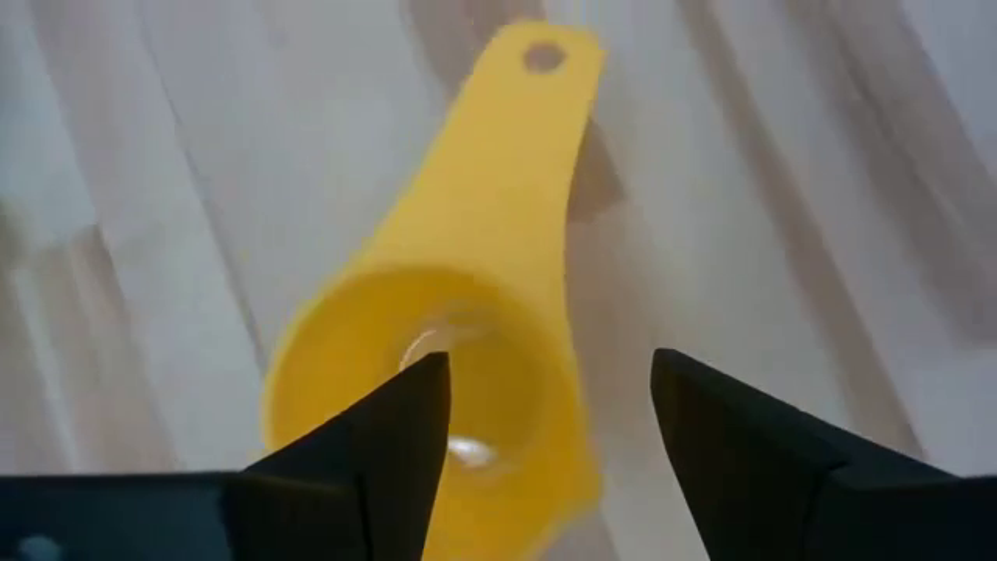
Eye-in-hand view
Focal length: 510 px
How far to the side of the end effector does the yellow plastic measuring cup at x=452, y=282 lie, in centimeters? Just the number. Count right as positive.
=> -2.3
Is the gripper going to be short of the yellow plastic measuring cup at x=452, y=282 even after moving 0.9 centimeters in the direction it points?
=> Yes
